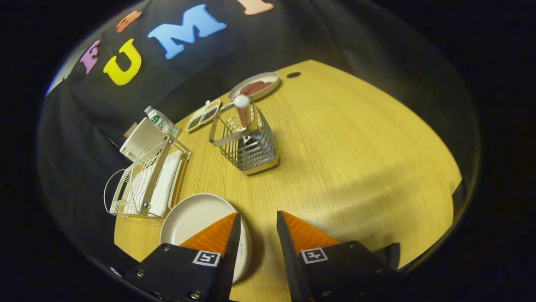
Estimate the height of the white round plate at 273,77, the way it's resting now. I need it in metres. 0.03 m
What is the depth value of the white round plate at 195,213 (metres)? 0.25 m
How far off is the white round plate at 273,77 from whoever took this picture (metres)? 0.50 m
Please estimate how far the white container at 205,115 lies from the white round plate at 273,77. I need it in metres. 0.31 m
